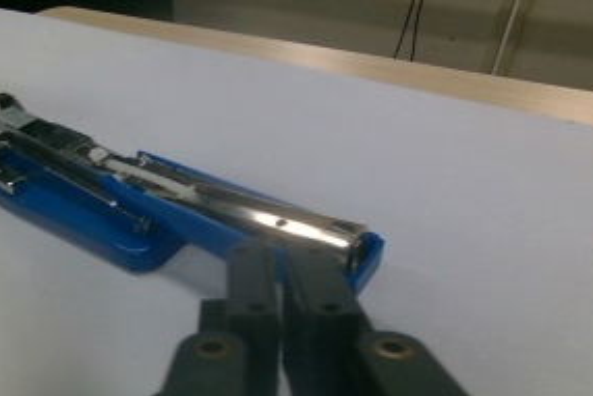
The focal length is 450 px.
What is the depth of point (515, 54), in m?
1.178
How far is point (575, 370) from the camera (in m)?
0.143
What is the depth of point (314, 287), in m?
0.082
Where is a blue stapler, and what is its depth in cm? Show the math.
Pixel: (135, 206)
Edge pixels: (147, 270), (185, 167)
Size in pixels = sqrt((185 - 147)**2 + (270 - 167)**2) = 110 px
Physical size ~ 4.5 cm
Distance = focal length * physical size / size in pixels = 450 * 4.5 / 110 = 18.4 cm
